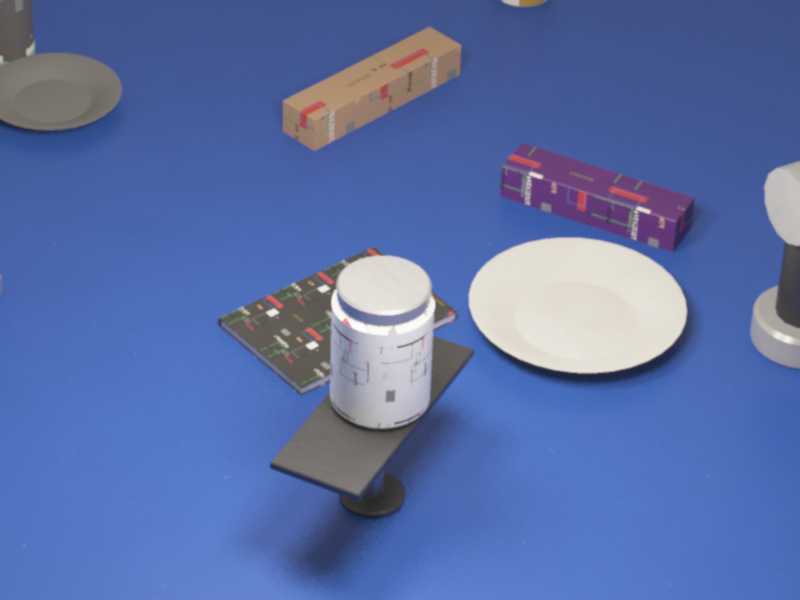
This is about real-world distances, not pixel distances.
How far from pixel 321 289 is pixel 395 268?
34.4 cm

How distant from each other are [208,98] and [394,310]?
2.331ft

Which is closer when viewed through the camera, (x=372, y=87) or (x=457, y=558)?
(x=457, y=558)

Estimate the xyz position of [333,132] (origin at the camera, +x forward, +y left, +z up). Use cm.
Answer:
(278.5, 6.8, 17.2)

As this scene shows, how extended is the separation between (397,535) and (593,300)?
37.8 cm

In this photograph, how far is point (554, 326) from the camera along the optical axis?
8.391ft

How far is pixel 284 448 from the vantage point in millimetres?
2254

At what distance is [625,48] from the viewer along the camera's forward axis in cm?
294.8

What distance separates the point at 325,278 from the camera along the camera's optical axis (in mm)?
2594

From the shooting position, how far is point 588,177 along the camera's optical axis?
8.823 feet

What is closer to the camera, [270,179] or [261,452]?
[261,452]

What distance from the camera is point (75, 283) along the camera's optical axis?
8.505 feet

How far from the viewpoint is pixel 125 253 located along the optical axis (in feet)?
8.63

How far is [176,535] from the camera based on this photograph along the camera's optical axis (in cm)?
232.3

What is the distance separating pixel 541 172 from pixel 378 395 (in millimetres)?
516

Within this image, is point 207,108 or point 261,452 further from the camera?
point 207,108

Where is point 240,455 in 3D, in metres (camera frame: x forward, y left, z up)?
(2.406, 0.141, -0.138)
